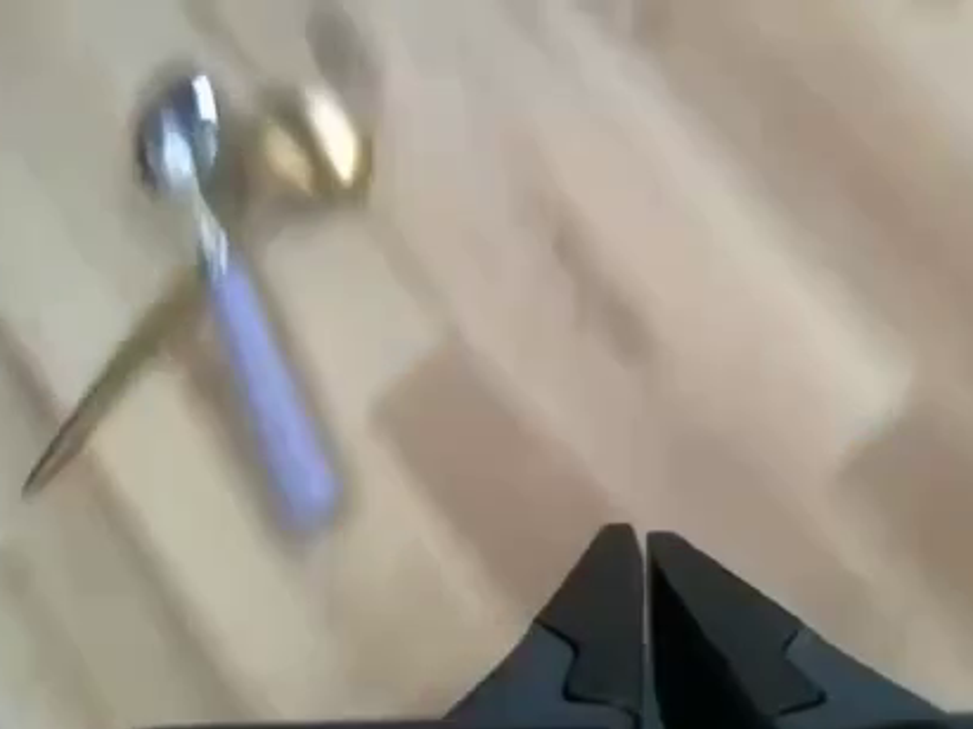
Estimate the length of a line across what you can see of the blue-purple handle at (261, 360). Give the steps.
True size ≈ 9.5 cm
Edges: (225, 253), (318, 524)
Apparent size = sqrt((318 - 225)^2 + (524 - 253)^2) = 287 px
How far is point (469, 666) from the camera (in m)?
0.23
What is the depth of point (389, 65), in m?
0.24
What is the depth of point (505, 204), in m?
0.23
